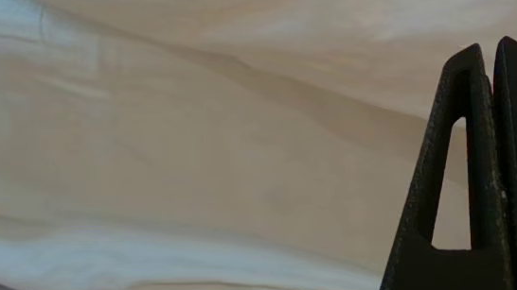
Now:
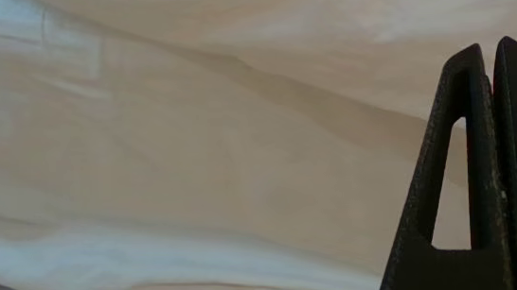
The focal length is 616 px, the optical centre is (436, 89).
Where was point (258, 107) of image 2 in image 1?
[257, 106]
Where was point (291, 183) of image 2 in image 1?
[290, 183]
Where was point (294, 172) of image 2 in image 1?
[293, 171]
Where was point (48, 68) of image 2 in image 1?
[47, 67]
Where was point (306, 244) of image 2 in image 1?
[305, 243]
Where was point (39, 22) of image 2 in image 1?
[37, 21]
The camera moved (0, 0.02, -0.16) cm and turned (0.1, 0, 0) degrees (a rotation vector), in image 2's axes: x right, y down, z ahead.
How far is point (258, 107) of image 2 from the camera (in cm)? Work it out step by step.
Match in image 1: (257, 106)
Lens distortion: small
Without the rotation = (257, 106) rotated by (-0.1, 0, 0) degrees = (257, 107)
Disparity in x = 257 - 258 = -1 px, too small to triangulate
Depth by eye ≈ 40.3 cm
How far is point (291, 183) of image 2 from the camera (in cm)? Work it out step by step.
Match in image 1: (290, 183)
Lens distortion: small
Without the rotation = (290, 183) rotated by (-0.1, 0, 0) degrees = (290, 184)
Disparity in x = 290 - 291 = -1 px, too small to triangulate
Depth by eye ≈ 43.8 cm
